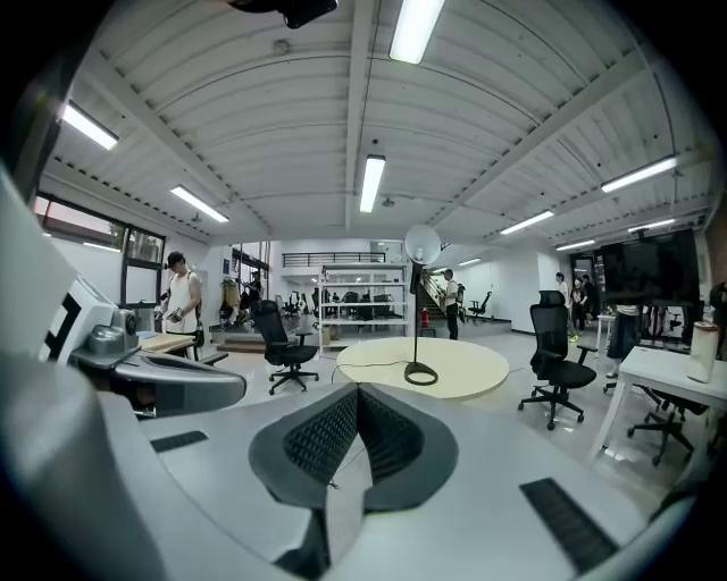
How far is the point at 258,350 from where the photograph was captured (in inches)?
133.73

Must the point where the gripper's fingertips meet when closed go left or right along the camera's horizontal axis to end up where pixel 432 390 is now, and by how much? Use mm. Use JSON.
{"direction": "right", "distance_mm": 295}

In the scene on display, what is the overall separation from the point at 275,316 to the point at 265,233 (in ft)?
9.037

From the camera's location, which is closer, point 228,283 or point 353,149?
point 353,149

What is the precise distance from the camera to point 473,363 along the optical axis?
83.2cm

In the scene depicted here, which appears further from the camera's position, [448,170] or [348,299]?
[348,299]

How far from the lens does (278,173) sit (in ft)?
6.874

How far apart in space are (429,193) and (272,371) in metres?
4.126

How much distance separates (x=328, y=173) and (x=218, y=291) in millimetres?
4848

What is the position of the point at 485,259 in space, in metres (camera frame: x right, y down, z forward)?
(4.577, -1.430, 5.401)

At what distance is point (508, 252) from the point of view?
449.1cm

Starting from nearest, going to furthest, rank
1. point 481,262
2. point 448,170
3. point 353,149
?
point 353,149 → point 448,170 → point 481,262

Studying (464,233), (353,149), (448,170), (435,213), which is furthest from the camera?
(464,233)

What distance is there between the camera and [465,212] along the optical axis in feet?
10.724

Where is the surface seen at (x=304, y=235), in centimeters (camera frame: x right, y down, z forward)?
(-141.0, -162.5, 418.9)

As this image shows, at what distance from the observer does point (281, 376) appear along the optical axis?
84.92 inches

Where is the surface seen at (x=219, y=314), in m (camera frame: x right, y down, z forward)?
(-4.225, 0.494, 4.377)

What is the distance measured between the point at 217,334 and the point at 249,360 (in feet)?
6.134

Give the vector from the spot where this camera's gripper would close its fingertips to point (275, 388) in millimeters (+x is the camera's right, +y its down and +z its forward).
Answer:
(-1121, 1156, 1924)

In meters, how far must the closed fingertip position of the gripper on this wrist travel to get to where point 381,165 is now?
2.181

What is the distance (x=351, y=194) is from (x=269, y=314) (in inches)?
86.10

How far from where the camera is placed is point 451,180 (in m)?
2.292

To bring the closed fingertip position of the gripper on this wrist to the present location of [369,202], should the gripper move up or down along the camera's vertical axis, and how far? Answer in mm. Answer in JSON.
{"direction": "up", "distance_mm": 1531}

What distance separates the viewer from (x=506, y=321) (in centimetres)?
476.1

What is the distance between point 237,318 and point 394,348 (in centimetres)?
534.2

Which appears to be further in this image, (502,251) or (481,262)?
(481,262)

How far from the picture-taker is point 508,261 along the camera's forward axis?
4527mm
